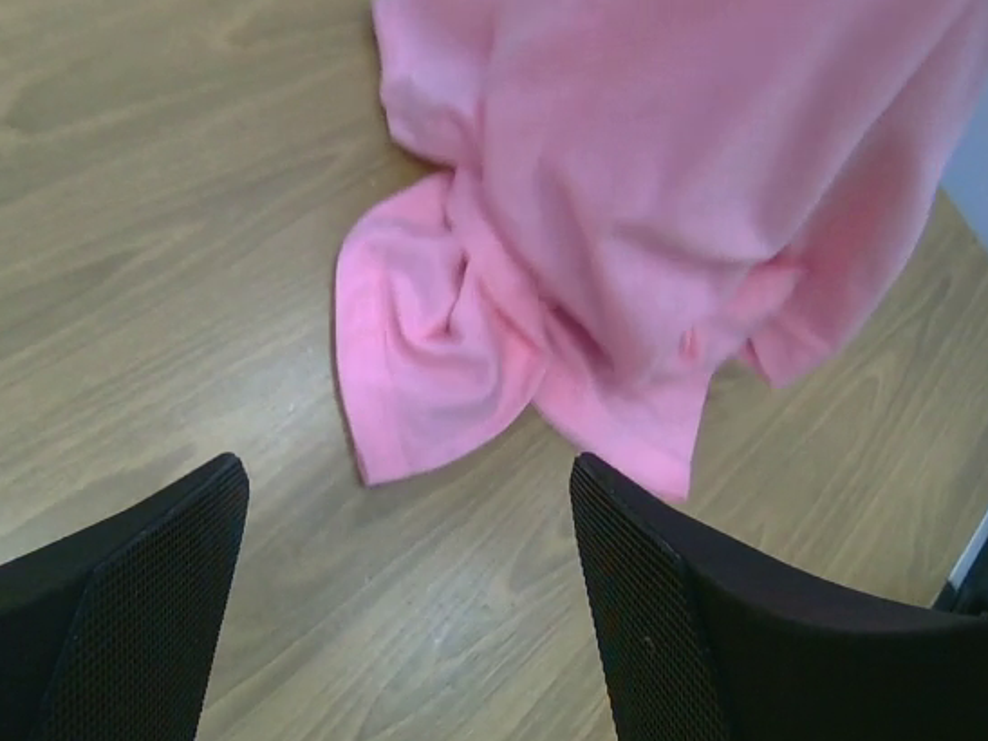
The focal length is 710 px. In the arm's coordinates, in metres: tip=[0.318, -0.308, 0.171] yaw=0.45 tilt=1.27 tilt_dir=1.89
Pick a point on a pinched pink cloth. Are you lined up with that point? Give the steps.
Pinched pink cloth: at (692, 138)
Going straight down, the gripper lands at: (280, 548)
Error right in the picture: about 0.136 m
Error up in the picture: about 0.155 m
Picture right, in the arm's axes = (cos(yaw), sin(yaw)) = (cos(0.45), sin(0.45)) = (0.900, 0.435)
Picture up, in the arm's axes = (-sin(yaw), cos(yaw)) = (-0.435, 0.900)
Move = error right * picture right + error up * picture up = 0.136 * (0.900, 0.435) + 0.155 * (-0.435, 0.900) = (0.055, 0.199) m
New position = tip + move = (0.318, -0.308) + (0.055, 0.199) = (0.373, -0.109) m
Length of the move = sqrt(0.055^2 + 0.199^2) = 0.206 m
Lined up (within 0.02 m)? 0.206 >= 0.02, so no
